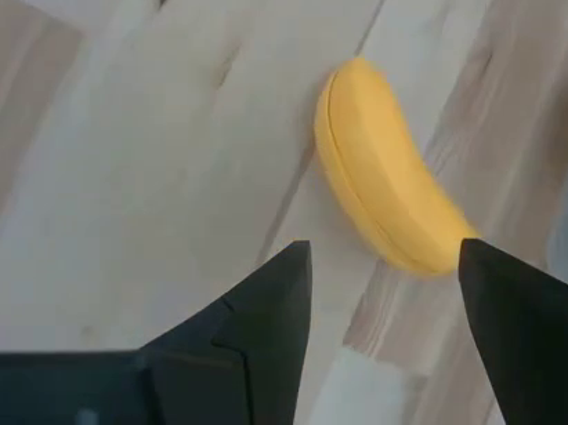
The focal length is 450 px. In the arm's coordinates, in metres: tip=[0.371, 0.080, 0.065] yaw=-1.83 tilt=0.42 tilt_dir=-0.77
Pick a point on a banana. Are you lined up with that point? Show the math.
Banana: at (412, 224)
Going straight down, the gripper lands at: (329, 223)
Error right in the image ≈ 0.025 m
Error up in the image ≈ 0.002 m
Image right, in the arm's axes = (cos(yaw), sin(yaw)) = (cos(-1.83), sin(-1.83)) = (-0.256, -0.967)
Image up, in the arm's axes = (-sin(yaw), cos(yaw)) = (0.967, -0.256)
Move = error right * image right + error up * image up = 0.025 * (-0.256, -0.967) + 0.002 * (0.967, -0.256) = (-0.004, -0.025) m
Target = tip + move = (0.371, 0.080) + (-0.004, -0.025) = (0.367, 0.055) m
Distance to move = sqrt((-0.004)^2 + (-0.025)^2) = 0.025 m
Lined up (within 0.02 m)? 0.025 >= 0.02, so no
